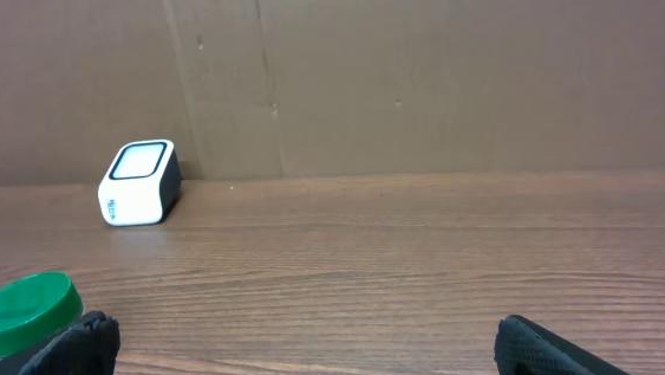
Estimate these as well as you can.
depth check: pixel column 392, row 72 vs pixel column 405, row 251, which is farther Pixel column 392, row 72 is deeper.
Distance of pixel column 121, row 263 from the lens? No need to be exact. Roughly 46 centimetres from the viewpoint.
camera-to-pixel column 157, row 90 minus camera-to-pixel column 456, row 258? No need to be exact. Roughly 20 centimetres.
